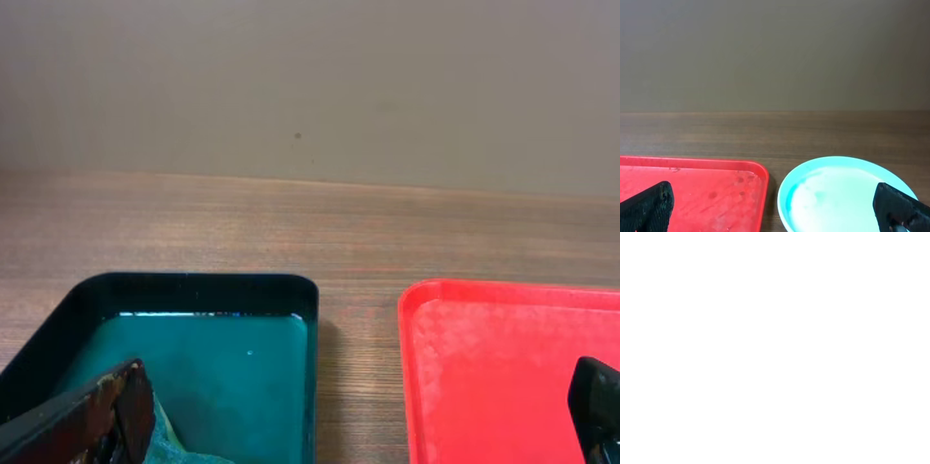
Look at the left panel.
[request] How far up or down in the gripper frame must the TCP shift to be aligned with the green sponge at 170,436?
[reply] Down: 15.1 centimetres.
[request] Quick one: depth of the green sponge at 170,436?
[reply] Approximately 25.4 centimetres.
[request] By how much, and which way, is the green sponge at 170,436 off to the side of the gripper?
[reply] Left: 11.6 centimetres.
